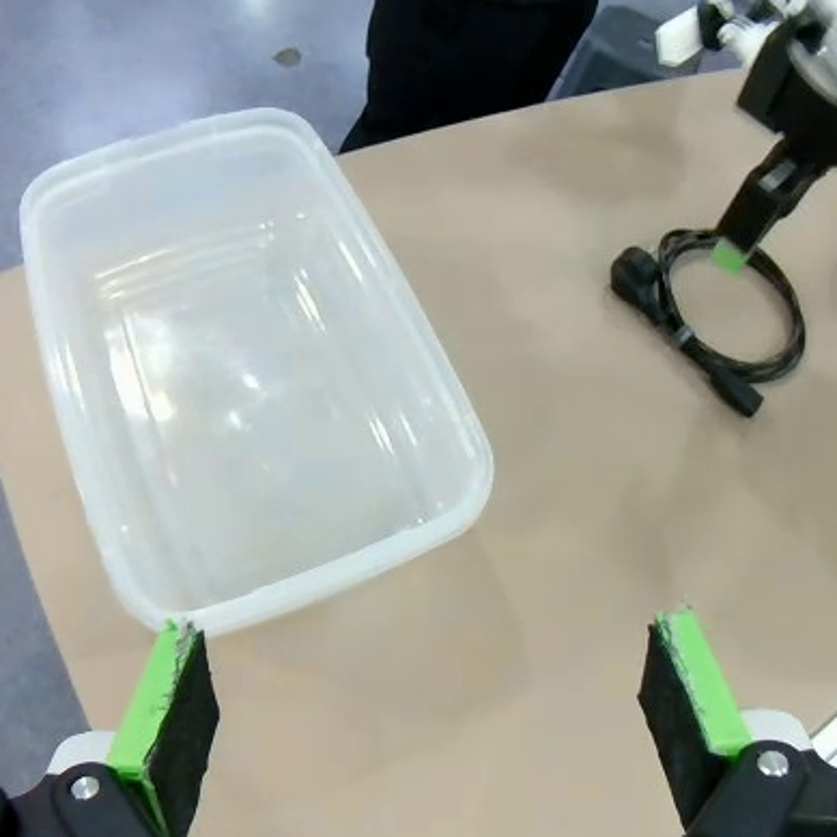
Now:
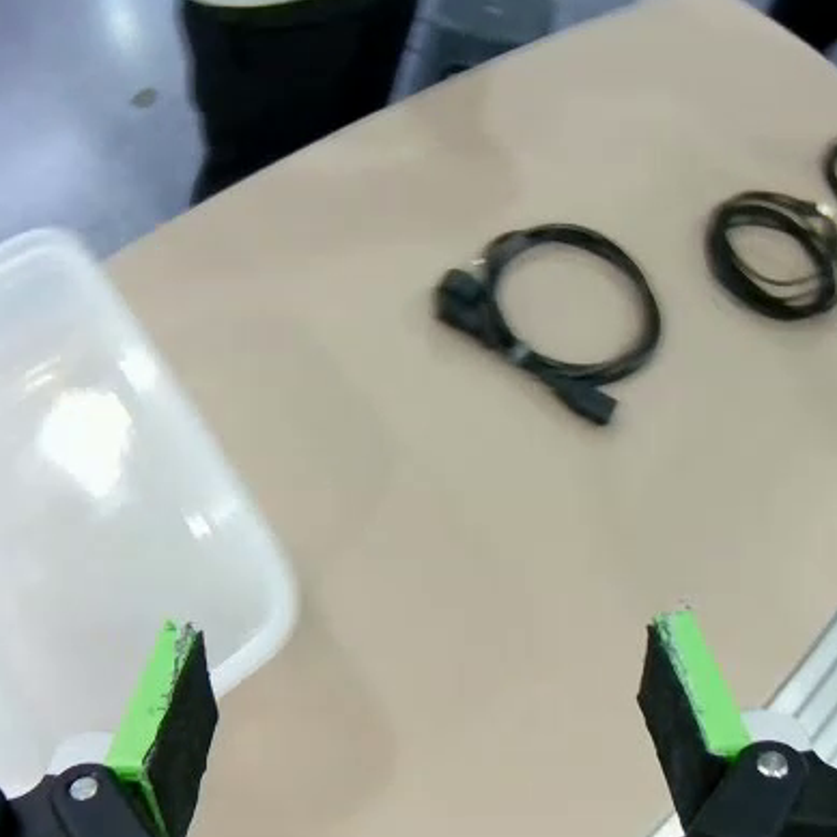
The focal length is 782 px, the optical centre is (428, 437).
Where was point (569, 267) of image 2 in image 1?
[730, 272]
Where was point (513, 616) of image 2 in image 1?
[646, 567]
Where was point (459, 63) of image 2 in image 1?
[607, 87]
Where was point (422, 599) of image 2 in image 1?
[568, 534]
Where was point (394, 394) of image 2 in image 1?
[566, 346]
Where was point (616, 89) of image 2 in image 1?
hidden
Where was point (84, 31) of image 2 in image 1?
out of view
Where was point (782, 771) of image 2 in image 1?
on the gripper
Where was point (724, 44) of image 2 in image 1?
out of view
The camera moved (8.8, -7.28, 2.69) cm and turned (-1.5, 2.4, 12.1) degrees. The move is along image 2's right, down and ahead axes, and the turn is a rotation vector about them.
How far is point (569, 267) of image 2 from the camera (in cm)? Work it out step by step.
Same point in image 1: (730, 272)
Lens distortion: too large to triangulate
Estimated depth ≈ 64.1 cm
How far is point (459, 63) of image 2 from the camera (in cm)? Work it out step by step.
Same point in image 1: (607, 87)
Lens distortion: too large to triangulate
Estimated depth ≈ 155.6 cm
